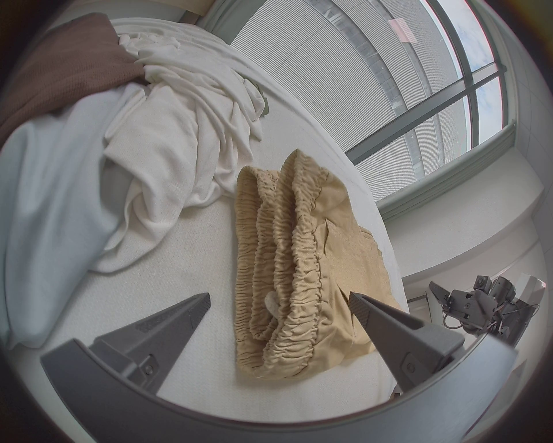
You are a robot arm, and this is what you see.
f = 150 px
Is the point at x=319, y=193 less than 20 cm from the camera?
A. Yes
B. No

A

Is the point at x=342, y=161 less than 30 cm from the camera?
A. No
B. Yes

A

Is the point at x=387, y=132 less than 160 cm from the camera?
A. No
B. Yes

B

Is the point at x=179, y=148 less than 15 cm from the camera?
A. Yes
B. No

A

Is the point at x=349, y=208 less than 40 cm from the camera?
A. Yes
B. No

A

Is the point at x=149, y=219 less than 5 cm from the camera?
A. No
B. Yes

A

